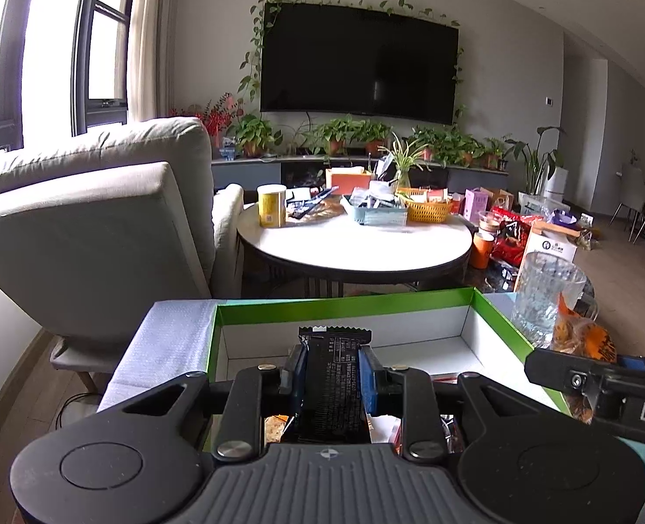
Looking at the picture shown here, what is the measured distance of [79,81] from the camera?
1206 millimetres

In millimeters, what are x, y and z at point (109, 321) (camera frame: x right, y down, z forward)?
(-515, 137, 662)

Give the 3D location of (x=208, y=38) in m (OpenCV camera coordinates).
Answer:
(-0.875, -1.715, 1.965)

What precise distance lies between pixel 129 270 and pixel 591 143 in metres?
4.732

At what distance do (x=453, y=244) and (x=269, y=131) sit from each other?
1.775 meters

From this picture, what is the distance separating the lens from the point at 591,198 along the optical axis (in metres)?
3.151

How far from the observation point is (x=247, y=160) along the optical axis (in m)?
2.274

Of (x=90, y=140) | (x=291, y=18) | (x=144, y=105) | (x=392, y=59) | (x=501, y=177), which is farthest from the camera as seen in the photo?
(x=501, y=177)

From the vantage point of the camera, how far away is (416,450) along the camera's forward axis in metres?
0.058

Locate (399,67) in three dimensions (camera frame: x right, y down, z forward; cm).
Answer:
(60.6, -157.1, 225.6)

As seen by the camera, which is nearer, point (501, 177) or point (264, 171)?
point (264, 171)

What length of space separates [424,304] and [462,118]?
2.810m

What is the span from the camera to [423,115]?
97.26 inches

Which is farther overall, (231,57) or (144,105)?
(231,57)

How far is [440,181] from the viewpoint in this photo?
2.564m

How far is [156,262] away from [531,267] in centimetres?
57.8

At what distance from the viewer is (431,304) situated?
1.102 feet

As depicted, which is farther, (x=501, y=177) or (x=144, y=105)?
(x=501, y=177)

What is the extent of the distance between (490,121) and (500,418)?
323.0 cm

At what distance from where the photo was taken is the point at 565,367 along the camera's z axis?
112 mm

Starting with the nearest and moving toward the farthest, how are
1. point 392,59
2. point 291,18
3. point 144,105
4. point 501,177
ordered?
point 144,105 → point 291,18 → point 392,59 → point 501,177

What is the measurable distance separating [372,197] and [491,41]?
2598 millimetres

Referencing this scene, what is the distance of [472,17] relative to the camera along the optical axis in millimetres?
2091
